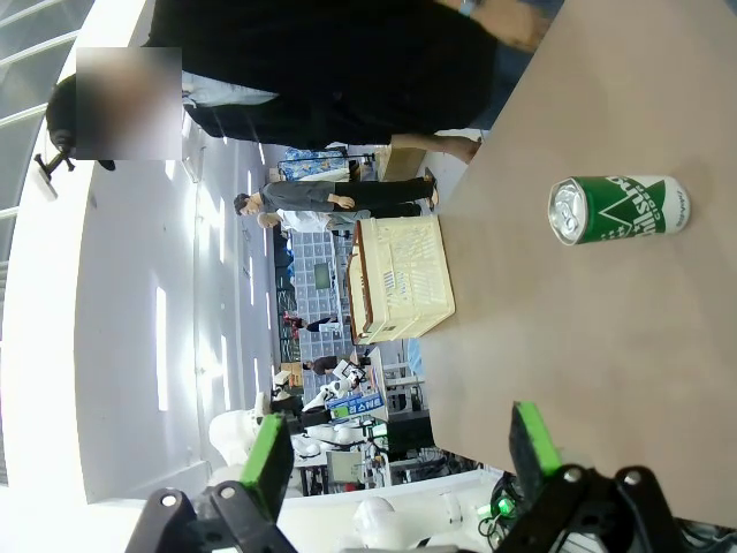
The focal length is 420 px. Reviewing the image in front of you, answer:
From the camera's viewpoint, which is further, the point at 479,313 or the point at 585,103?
the point at 479,313

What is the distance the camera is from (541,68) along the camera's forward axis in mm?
493

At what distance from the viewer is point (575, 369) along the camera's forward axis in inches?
20.61

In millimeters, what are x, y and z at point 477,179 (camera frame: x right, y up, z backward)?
(249, 233, -828)

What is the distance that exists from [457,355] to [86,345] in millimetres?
2901

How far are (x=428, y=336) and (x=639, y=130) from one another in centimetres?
103.7

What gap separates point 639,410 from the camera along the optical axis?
38.1 cm

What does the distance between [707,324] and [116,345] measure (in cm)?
379.8

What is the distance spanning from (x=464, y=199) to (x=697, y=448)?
73.1cm

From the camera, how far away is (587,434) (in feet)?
1.612

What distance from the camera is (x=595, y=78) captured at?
0.382 metres

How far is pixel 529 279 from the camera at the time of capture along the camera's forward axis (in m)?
0.657

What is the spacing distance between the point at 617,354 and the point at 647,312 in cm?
7.9

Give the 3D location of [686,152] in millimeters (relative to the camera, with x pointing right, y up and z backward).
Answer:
(296, 124, -276)

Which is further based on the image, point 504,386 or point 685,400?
point 504,386

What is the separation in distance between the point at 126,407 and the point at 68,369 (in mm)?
881

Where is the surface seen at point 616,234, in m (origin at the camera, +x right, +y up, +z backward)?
(0.202, 0.044, -0.282)

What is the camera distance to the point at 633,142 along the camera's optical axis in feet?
1.142

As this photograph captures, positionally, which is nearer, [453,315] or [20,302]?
[453,315]

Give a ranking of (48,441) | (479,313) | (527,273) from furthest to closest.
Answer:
(48,441), (479,313), (527,273)

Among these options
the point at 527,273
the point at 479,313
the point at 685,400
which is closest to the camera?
the point at 685,400

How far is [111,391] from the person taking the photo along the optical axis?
9.863ft

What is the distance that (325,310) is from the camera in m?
5.751
